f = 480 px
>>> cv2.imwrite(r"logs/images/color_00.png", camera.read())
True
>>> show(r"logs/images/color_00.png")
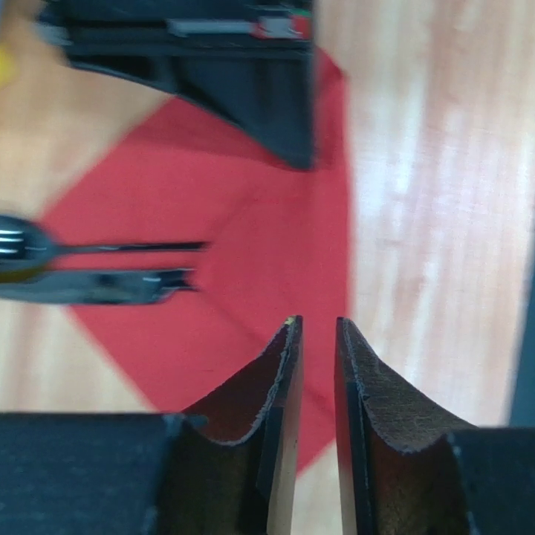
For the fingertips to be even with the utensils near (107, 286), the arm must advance 3.1 inches.
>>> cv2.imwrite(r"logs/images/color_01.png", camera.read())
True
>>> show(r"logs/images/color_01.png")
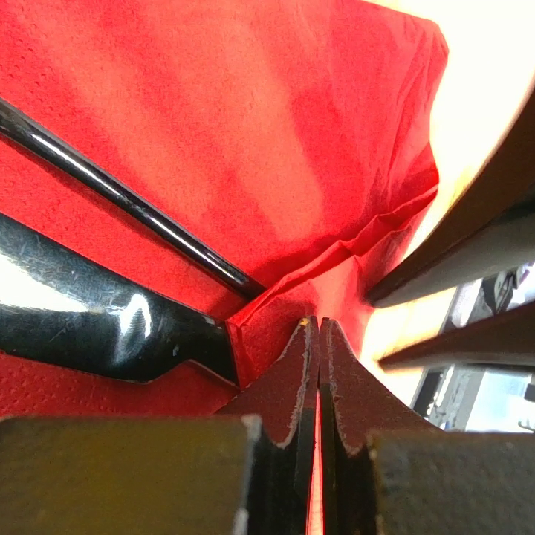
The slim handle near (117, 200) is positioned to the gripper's left.
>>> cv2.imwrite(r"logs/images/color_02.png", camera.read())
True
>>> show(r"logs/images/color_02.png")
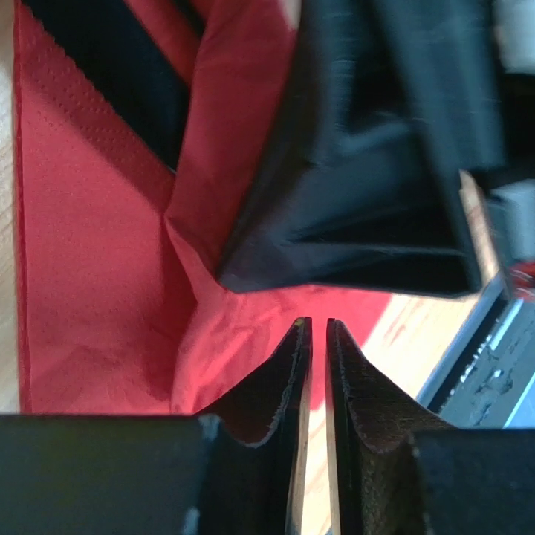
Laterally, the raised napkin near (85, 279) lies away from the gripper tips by 2.5 inches left.
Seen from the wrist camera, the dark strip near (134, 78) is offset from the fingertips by 1.8 inches left.
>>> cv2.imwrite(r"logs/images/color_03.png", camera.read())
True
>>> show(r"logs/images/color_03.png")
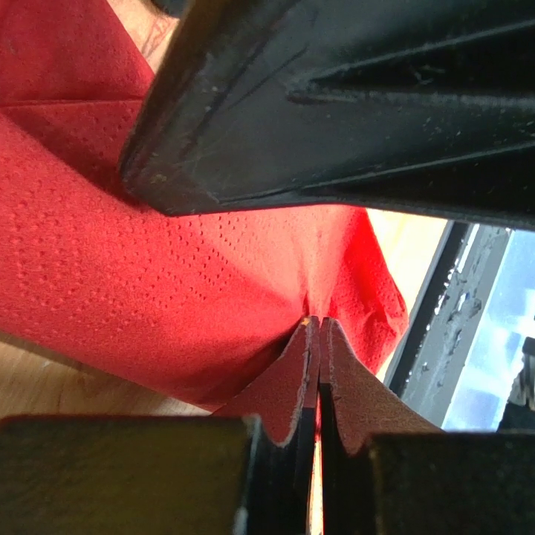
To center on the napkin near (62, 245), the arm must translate left.
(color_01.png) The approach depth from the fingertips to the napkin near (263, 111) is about 1.1 inches.
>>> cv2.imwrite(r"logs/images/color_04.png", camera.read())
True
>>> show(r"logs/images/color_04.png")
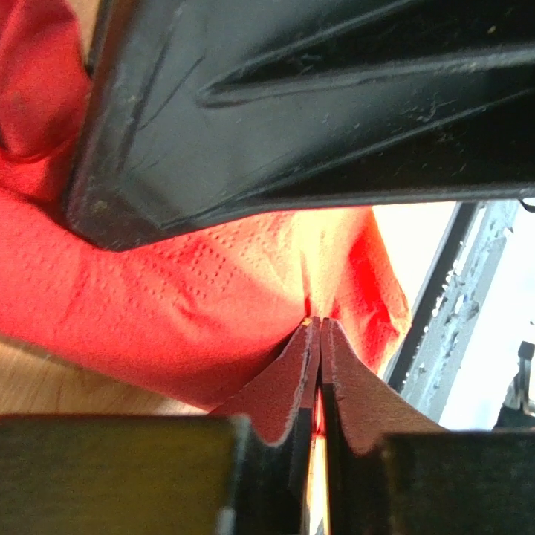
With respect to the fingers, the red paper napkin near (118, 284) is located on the left.
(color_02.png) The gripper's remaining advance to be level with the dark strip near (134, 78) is 1.3 inches.
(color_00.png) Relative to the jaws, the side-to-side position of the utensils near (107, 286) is 4.5 inches left.
